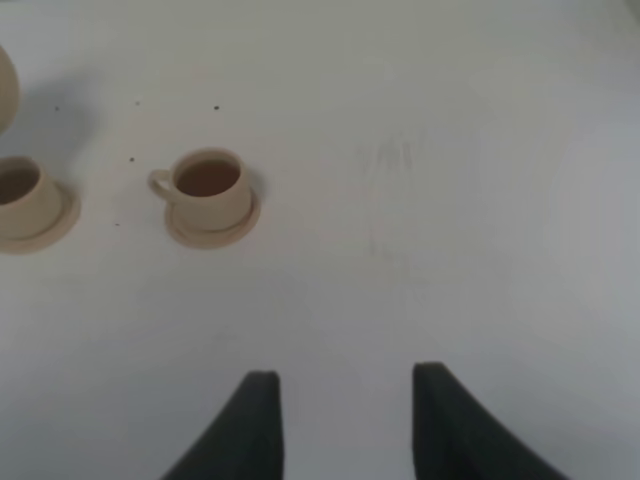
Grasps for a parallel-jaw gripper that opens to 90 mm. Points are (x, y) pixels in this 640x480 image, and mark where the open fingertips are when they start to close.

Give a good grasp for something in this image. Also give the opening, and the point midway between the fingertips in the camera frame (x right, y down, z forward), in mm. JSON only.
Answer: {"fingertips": [[158, 213], [264, 187]], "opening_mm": 83, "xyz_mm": [-86, -31, 474]}

